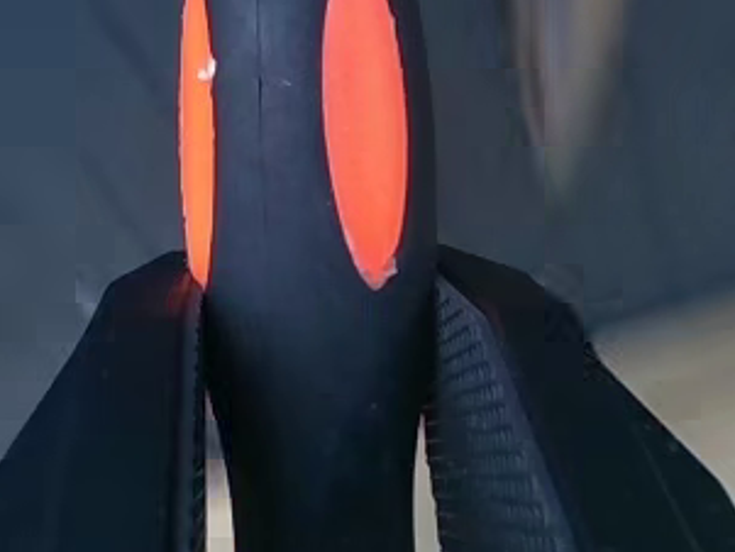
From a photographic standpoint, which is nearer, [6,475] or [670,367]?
[6,475]

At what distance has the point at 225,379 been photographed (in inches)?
3.33

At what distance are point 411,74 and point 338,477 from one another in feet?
0.118

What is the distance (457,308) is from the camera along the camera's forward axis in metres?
0.084

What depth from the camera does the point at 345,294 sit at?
0.082m

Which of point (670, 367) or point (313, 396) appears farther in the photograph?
point (670, 367)

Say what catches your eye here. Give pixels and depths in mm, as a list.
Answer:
- orange-and-black screwdriver (308,308): 82 mm

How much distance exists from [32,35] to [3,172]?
0.039 meters

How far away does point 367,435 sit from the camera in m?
0.084

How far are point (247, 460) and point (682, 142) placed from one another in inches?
7.33

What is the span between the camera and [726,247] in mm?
276

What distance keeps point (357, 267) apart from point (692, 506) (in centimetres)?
3.1

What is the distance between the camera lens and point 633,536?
0.065 metres

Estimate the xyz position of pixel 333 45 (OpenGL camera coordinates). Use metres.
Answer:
(-0.003, 0.020, -0.083)

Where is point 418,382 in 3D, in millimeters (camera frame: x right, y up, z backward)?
(4, -9, -87)

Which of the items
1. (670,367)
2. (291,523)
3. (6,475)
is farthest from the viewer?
(670,367)

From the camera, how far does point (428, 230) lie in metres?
0.088

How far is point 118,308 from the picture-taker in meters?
0.080
